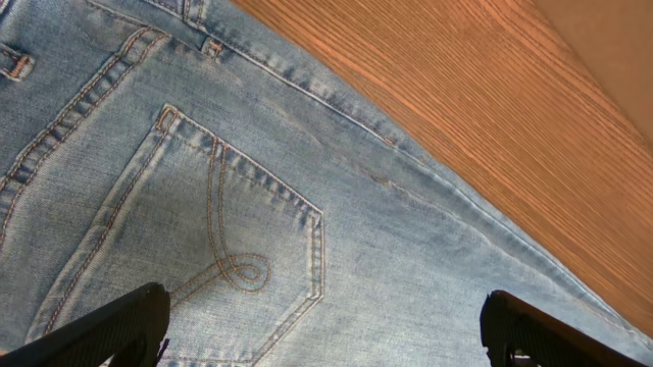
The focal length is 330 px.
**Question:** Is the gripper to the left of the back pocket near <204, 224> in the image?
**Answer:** no

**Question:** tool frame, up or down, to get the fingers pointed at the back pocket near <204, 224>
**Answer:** In the tool frame, pointing straight at the back pocket near <204, 224> requires the gripper to move down.

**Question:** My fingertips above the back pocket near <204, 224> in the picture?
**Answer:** No.

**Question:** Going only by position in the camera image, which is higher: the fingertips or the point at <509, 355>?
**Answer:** In the camera image, the fingertips appear higher than the point at <509, 355>.

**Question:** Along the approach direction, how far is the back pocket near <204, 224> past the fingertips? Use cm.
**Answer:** The back pocket near <204, 224> lies ahead of the gripper tips, along the gripper axis, by 11.4 centimetres.

